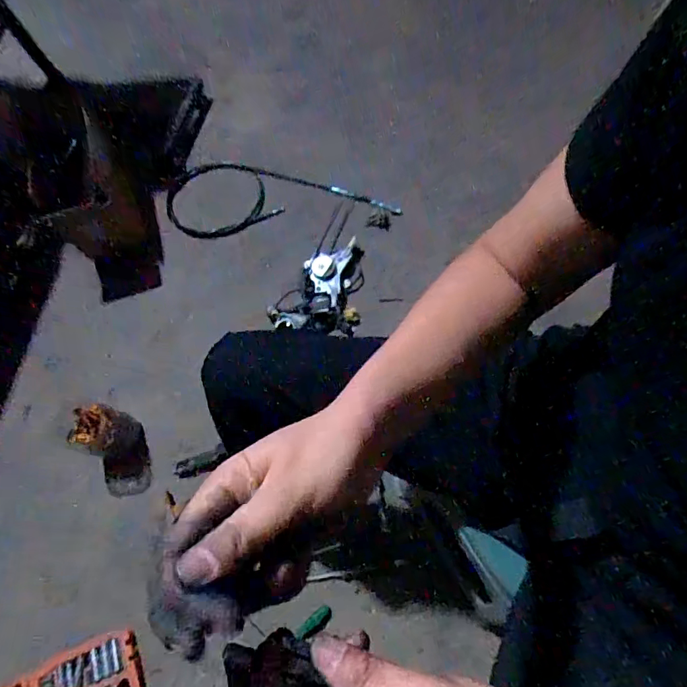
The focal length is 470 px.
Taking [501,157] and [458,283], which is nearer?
[458,283]

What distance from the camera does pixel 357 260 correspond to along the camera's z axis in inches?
43.20

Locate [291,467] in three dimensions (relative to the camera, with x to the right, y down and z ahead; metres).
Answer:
(-0.026, 0.060, 0.229)

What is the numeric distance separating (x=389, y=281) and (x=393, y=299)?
0.049 meters

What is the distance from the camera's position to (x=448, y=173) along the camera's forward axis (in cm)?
105.9

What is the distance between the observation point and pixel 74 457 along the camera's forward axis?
960mm

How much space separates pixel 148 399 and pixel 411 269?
0.696m

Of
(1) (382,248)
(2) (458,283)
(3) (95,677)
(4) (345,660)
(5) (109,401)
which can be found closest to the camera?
(4) (345,660)

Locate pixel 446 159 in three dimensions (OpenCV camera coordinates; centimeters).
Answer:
(21.9, -39.1, 100.0)

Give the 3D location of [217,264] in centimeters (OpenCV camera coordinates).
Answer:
(-29.5, -18.7, 110.5)

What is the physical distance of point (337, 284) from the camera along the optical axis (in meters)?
1.083

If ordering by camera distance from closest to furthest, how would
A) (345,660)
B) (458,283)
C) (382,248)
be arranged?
(345,660) < (458,283) < (382,248)

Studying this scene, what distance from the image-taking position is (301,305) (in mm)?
1049

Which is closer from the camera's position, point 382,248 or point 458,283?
point 458,283

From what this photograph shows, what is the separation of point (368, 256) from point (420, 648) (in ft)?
2.640

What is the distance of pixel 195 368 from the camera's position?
1.118m

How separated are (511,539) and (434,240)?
0.793m

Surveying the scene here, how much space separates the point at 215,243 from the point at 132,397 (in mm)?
395

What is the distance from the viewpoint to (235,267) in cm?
114.4

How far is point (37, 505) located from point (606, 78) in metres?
1.244

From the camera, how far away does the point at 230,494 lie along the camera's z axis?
22.4 cm

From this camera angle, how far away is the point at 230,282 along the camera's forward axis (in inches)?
45.25
